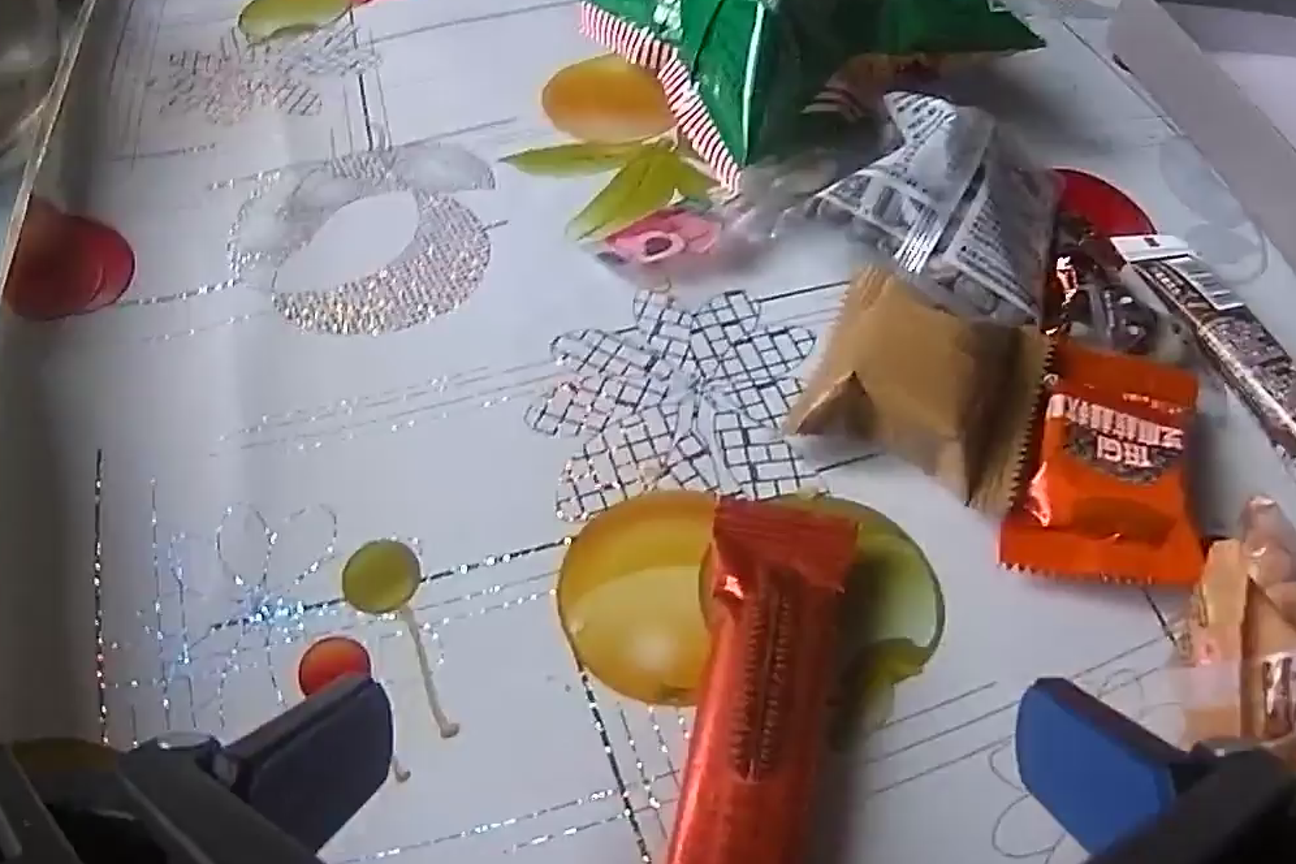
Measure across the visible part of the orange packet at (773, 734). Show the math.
True span ≈ 2.8 cm
Opposite edges: (694, 722), (824, 742)
Span in the image = sqrt((824 - 694)^2 + (742 - 722)^2) = 132 px
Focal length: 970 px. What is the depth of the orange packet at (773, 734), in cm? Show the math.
Distance from the camera = focal length * true span / span in the image = 970 * 2.8 / 132 = 20.6 cm
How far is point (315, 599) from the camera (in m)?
0.217
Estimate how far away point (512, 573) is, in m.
0.226
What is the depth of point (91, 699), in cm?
19.1
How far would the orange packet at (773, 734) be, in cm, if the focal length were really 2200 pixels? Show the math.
Distance from the camera = focal length * true span / span in the image = 2200 * 2.8 / 132 = 46.7 cm
